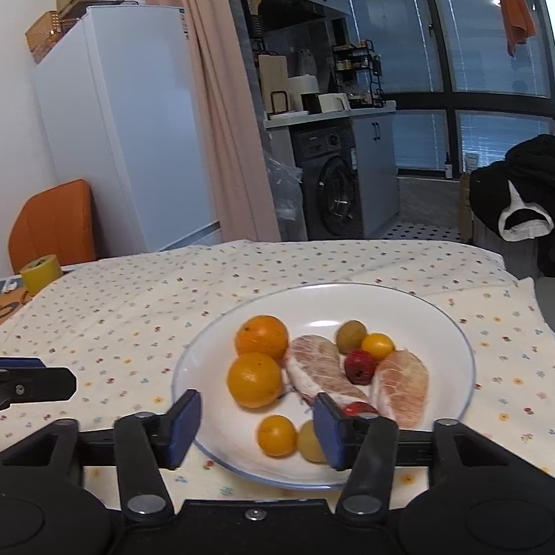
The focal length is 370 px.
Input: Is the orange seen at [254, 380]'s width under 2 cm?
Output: No
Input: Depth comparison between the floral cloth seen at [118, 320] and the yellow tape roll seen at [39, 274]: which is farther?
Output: The more distant is the yellow tape roll.
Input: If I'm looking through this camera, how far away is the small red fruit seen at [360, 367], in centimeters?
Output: 24.7 cm from the camera.
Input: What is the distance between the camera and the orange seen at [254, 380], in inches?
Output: About 9.6 in from the camera.
